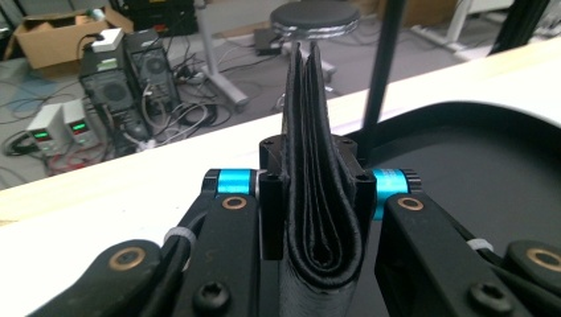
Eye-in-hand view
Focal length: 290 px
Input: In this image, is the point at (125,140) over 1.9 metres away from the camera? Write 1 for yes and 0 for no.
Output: 0
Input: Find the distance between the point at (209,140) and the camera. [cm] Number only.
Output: 31.0
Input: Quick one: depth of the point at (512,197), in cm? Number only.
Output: 21.9
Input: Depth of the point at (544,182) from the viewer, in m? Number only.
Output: 0.227
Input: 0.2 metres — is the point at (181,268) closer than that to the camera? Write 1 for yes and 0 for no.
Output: 1
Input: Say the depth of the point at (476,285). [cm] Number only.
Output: 4.9
